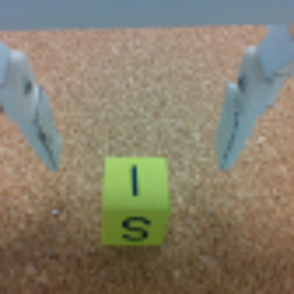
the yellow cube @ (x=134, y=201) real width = 1.3 inches
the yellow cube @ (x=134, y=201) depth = 7.1 inches
